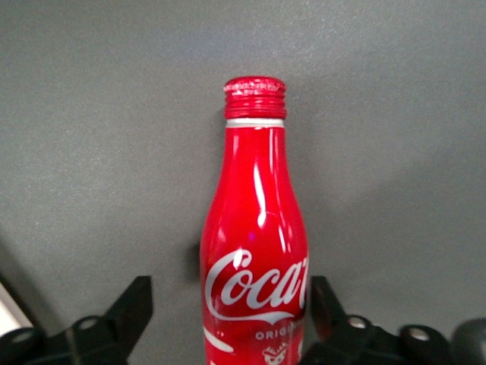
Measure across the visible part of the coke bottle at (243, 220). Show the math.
True size ≈ 4.3 cm
Opposite edges: (205, 220), (302, 220)
Size in pixels = 302 - 205 = 97 px
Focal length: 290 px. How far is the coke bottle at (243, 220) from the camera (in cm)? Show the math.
Depth = focal length × true size / size in pixels = 290 × 4.3 / 97 = 12.9 cm
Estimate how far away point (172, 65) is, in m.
0.154
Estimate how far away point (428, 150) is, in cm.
15.9
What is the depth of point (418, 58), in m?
0.153
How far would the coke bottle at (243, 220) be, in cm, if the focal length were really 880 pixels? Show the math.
Depth = focal length × true size / size in pixels = 880 × 4.3 / 97 = 39.0 cm
